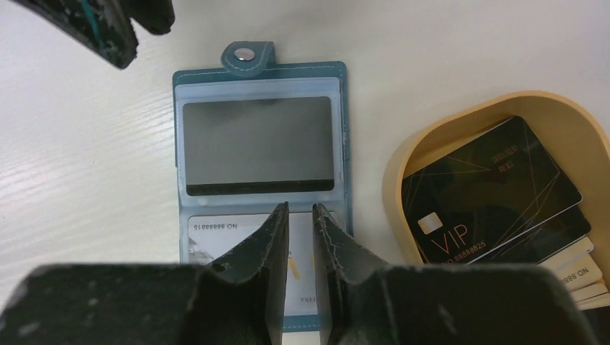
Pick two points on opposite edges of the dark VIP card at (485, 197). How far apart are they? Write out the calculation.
True size ≈ 5.5 cm
Opposite edges: (457, 149), (510, 241)
Apparent size = √((510 − 457)² + (241 − 149)²) = 106 px
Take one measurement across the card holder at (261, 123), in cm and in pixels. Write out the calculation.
True size ≈ 10.3 cm
Opposite edges: (178, 190), (350, 182)
Apparent size = √((350 − 178)² + (190 − 182)²) = 172 px
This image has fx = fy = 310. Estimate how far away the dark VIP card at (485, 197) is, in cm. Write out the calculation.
Distance = focal length × true size / apparent size = 310 × 5.5 / 106 = 16.1 cm
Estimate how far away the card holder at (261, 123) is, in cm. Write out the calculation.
Distance = focal length × true size / apparent size = 310 × 10.3 / 172 = 18.6 cm
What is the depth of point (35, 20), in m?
0.19
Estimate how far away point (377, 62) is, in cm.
18.6
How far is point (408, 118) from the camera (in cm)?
18.6
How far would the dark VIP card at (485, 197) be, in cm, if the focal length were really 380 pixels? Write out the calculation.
Distance = focal length × true size / apparent size = 380 × 5.5 / 106 = 19.7 cm
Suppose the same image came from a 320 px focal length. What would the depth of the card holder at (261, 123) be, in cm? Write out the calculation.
Distance = focal length × true size / apparent size = 320 × 10.3 / 172 = 19.2 cm
